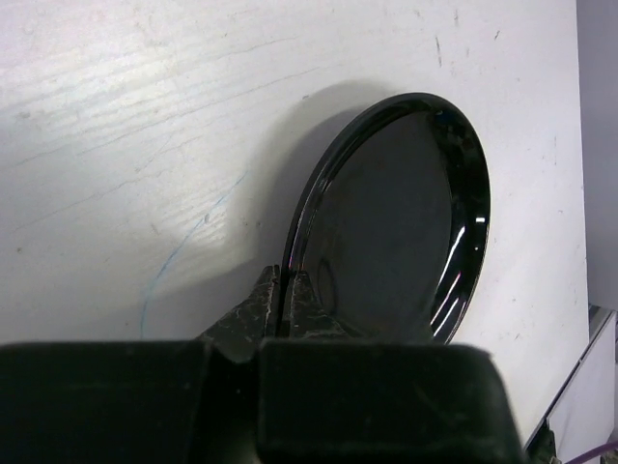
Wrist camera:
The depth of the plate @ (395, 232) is 20 cm.
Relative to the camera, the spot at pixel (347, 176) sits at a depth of 17 cm.
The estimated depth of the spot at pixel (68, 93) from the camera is 11 cm.
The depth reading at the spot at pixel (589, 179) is 40 cm.
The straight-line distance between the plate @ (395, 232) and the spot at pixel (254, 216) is 8 cm.
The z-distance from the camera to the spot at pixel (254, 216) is 15 cm.
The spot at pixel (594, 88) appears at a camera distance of 36 cm.
